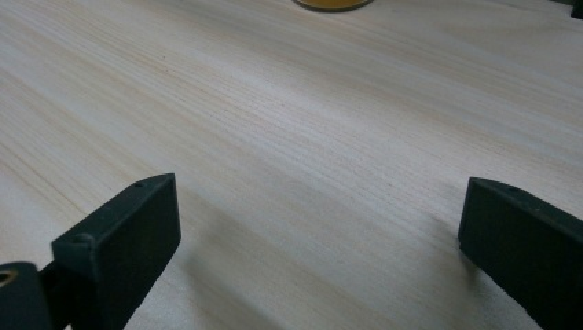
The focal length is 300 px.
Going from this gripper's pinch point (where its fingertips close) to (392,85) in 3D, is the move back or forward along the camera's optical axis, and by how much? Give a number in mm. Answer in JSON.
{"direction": "forward", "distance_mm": 21}

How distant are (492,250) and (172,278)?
0.311ft

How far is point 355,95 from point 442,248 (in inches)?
2.79

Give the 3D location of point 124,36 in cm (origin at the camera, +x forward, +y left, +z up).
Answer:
(16.5, 9.3, 7.2)

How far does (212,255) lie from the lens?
0.102 meters

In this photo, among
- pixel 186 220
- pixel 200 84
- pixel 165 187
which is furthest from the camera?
pixel 200 84

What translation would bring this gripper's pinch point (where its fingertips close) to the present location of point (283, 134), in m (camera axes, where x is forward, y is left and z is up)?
(0.013, 0.012, 0.019)

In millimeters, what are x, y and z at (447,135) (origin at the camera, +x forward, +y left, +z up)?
(119, -62, 12)

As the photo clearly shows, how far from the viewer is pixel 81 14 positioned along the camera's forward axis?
179mm

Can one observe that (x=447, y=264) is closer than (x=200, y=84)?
Yes

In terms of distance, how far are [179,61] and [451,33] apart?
0.451 feet

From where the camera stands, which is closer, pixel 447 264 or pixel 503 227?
pixel 503 227

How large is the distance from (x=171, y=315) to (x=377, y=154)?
91 millimetres

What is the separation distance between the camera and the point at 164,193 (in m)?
0.075

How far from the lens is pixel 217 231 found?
0.349 ft

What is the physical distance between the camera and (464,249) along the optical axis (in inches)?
3.75

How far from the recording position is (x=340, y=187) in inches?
4.38

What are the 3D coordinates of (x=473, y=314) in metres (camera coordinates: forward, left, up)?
(0.088, -0.054, -0.044)

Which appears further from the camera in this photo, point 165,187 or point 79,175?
point 79,175

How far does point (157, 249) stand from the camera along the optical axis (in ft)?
0.238

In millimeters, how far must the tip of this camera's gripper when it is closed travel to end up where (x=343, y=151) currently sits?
18

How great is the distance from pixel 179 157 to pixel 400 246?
91mm

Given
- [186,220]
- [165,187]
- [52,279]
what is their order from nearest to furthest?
[52,279] → [165,187] → [186,220]

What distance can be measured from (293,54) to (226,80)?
3.6 cm

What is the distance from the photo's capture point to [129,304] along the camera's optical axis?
6.3cm

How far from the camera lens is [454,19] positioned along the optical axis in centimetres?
15.2

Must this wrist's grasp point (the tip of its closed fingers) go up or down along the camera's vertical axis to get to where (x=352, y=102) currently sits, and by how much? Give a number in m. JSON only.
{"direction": "up", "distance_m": 0.034}
